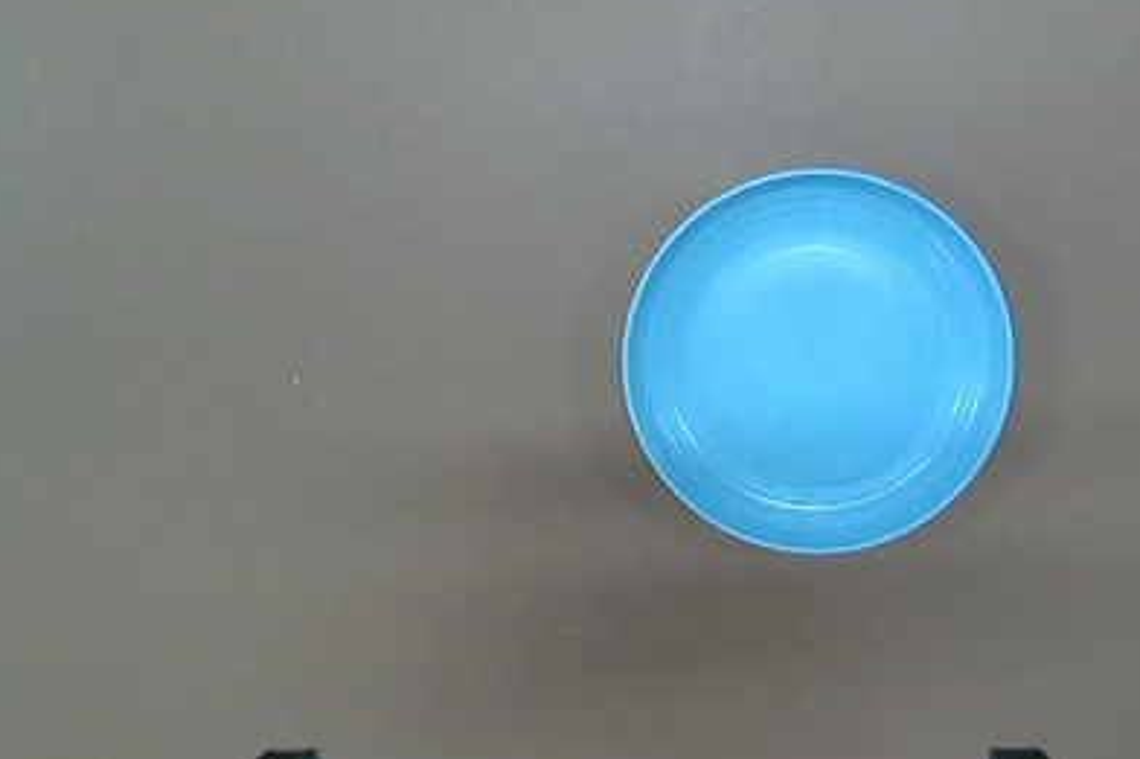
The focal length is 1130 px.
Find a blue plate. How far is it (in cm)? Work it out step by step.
Location: (821, 324)
Edge pixels: (623, 360), (1013, 360)
Apparent size = 1013 - 623 = 390 px
Physical size: about 19.6 cm
Distance from the camera = focal length * physical size / apparent size = 1130 * 19.6 / 390 = 56.8 cm
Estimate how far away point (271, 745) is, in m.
0.64
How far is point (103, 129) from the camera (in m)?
0.59
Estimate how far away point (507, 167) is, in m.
0.58
